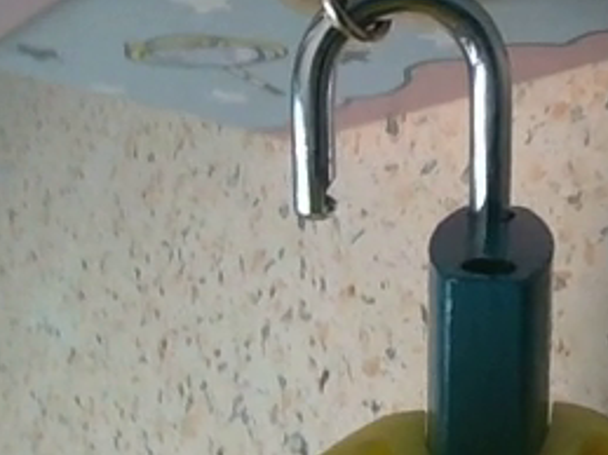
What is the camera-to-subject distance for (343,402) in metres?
0.15

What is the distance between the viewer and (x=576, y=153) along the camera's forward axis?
11.5 cm

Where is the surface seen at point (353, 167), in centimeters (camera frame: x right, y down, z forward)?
(0.8, -1.0, 15.5)

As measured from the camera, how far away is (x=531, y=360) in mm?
79

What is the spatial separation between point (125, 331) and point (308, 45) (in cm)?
14.3

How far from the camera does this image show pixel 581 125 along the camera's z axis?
0.12 meters

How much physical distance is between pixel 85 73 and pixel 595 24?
73 millimetres

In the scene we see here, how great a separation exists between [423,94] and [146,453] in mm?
102

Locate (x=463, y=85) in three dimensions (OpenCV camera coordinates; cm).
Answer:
(2.3, -2.0, 13.0)

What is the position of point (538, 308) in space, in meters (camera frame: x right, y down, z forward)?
(0.020, 0.007, 0.079)

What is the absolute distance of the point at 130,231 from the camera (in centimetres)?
22.4

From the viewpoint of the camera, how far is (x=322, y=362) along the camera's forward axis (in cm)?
15.4

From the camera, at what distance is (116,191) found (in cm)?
23.5

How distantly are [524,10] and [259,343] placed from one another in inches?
3.54

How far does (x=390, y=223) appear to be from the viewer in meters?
0.14

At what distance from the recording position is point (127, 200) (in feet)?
0.75

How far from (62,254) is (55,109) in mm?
49
